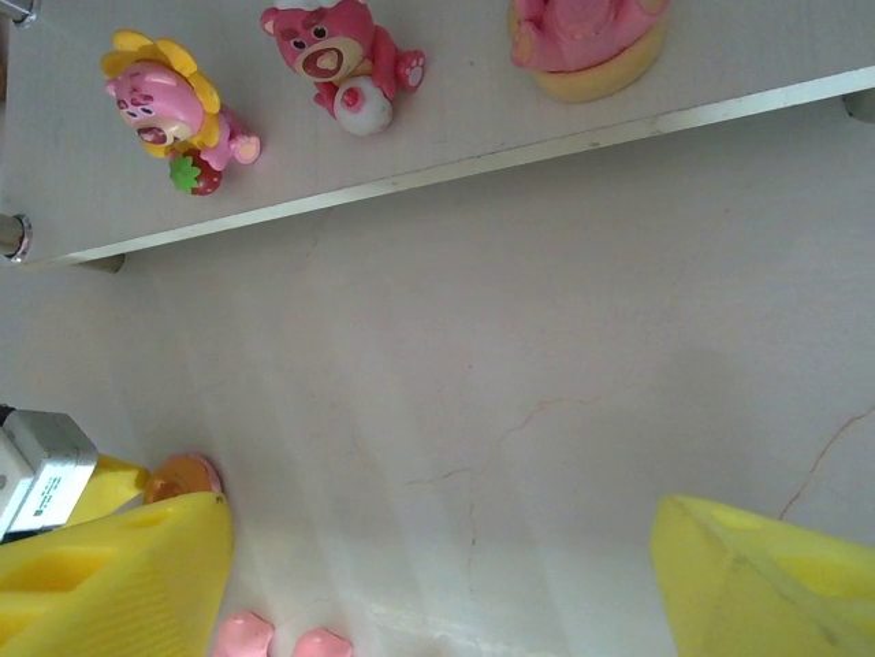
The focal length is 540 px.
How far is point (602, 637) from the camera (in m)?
0.236
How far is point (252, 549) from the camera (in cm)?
32.2
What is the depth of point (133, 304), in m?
0.387
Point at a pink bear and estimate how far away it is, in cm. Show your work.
Position in the image: (563, 34)
Endpoints: (516, 36), (641, 36)
Span in pixels = 641 - 516 = 125 px
True span: about 3.9 cm
Distance = focal length * true span / span in pixels = 540 * 3.9 / 125 = 16.8 cm
